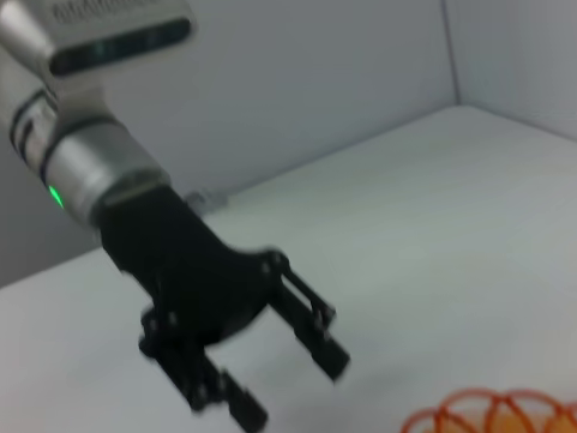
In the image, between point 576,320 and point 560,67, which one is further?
point 560,67

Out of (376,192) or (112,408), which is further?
(376,192)

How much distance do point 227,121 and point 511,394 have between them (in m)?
0.474

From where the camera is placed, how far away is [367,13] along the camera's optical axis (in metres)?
0.806

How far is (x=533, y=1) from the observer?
666mm

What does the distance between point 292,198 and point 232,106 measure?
123 millimetres

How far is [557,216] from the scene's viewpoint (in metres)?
0.589

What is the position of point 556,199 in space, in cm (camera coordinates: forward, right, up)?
(61.4, 22.4, 1.4)

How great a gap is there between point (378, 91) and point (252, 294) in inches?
20.73

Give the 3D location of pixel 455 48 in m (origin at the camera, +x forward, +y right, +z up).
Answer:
(0.837, 0.189, 0.191)

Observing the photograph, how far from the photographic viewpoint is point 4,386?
60.1cm

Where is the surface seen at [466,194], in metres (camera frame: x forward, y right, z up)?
(0.669, 0.163, 0.020)

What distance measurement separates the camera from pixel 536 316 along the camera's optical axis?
486mm

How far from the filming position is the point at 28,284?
77.4cm

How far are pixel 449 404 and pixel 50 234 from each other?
55.1 cm

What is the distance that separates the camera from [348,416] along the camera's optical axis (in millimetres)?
450

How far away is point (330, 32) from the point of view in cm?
80.1

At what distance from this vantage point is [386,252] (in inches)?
24.27

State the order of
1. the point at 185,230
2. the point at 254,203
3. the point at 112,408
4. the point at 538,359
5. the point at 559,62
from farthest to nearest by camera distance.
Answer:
the point at 254,203 → the point at 559,62 → the point at 112,408 → the point at 538,359 → the point at 185,230

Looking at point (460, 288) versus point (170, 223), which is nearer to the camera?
point (170, 223)

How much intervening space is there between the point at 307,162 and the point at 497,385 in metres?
0.458

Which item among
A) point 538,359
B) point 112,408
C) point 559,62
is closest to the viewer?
point 538,359

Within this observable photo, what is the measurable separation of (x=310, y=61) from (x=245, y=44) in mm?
76
